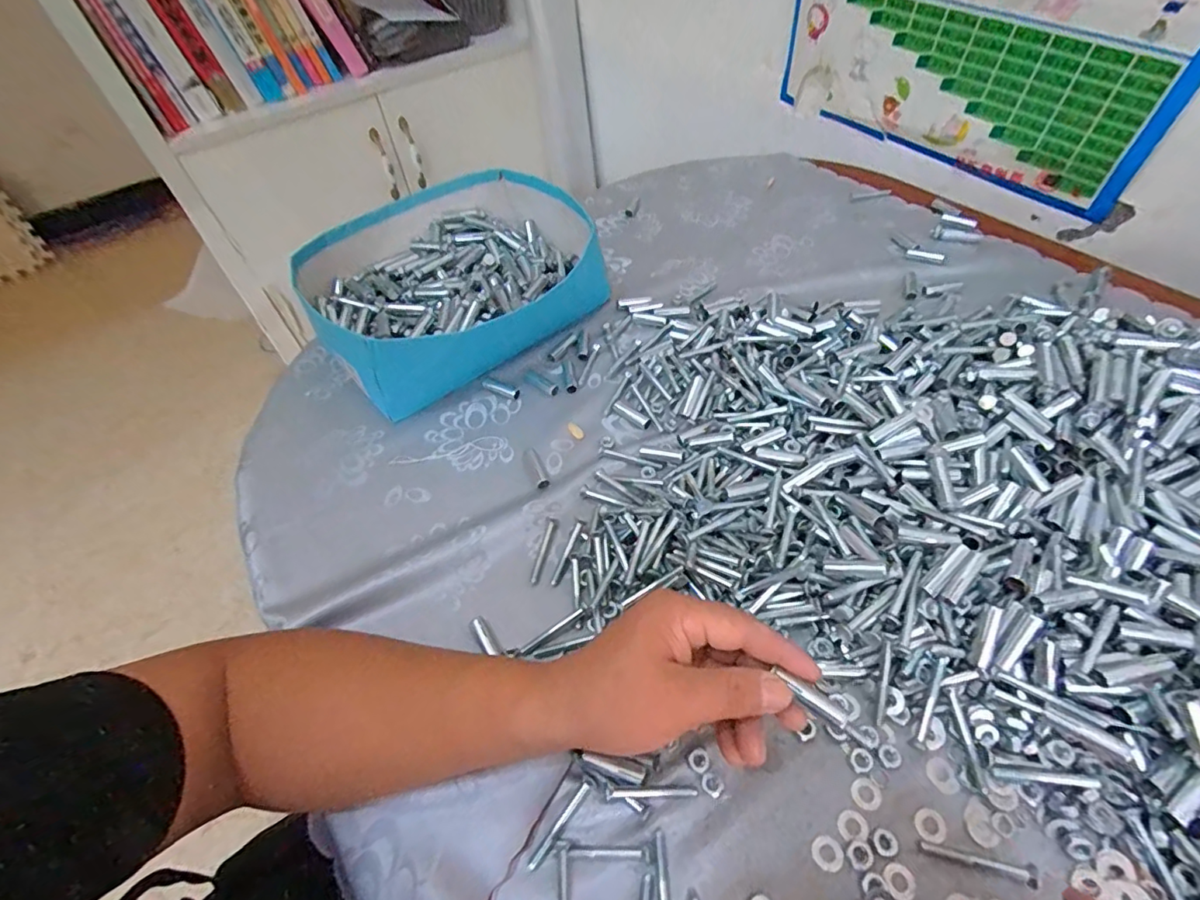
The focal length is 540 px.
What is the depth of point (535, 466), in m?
0.47
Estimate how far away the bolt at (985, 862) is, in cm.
29.2
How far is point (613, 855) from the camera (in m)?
0.30
